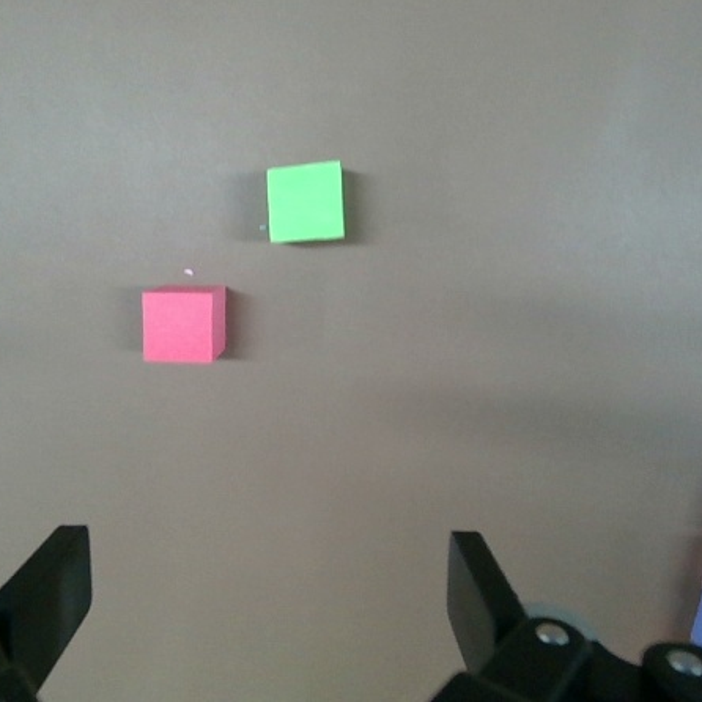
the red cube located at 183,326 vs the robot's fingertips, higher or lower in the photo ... higher
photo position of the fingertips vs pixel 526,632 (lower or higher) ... higher
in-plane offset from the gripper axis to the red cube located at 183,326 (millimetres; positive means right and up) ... [-99, 34]
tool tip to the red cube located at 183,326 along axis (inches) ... 14.5
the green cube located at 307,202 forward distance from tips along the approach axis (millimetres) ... 351
